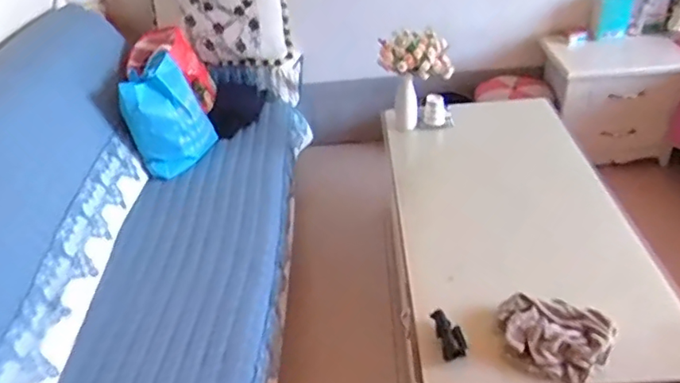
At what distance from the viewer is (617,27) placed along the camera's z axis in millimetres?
1413

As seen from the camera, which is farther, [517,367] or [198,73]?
[198,73]

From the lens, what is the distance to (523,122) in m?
1.434

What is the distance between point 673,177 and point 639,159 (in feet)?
0.362

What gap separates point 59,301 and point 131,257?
219 mm

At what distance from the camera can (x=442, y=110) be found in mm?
1457

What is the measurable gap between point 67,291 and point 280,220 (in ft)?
1.756

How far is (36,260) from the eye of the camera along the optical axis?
1.238 meters

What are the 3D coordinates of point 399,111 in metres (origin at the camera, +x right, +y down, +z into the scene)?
(0.161, -0.215, 1.501)

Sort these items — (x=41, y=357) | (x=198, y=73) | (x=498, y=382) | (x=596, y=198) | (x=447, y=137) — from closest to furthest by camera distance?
(x=498, y=382) → (x=41, y=357) → (x=596, y=198) → (x=447, y=137) → (x=198, y=73)

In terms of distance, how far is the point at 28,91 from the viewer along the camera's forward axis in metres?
1.374

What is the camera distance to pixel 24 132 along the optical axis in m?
1.326

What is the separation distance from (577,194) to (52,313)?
49.11 inches

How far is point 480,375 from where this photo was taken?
3.371 feet

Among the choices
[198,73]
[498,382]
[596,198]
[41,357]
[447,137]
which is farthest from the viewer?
[198,73]

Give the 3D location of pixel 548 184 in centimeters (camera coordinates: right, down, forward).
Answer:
(53.6, -1.7, 143.5)

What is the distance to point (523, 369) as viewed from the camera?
1.021 m

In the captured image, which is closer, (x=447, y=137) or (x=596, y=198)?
(x=596, y=198)

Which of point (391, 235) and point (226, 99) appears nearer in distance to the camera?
point (391, 235)

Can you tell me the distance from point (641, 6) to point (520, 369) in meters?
0.907

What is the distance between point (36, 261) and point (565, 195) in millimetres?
1253

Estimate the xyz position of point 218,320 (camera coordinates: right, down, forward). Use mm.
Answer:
(-269, 287, 1241)

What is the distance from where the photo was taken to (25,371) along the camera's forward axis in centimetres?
112.2
